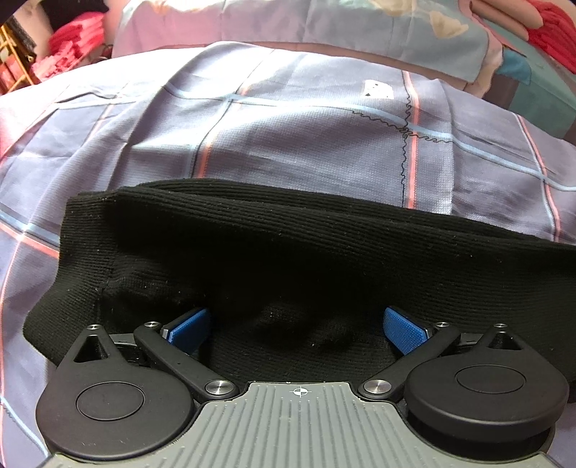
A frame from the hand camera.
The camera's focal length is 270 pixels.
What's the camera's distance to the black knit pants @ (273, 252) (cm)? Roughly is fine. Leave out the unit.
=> 13
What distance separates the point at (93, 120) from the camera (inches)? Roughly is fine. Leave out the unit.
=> 8
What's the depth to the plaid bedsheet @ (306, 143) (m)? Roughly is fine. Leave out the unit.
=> 0.18
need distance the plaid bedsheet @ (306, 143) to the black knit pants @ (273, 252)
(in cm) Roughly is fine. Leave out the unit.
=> 9
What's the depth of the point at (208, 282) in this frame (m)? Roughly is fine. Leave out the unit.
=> 0.14
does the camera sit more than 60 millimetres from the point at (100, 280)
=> yes
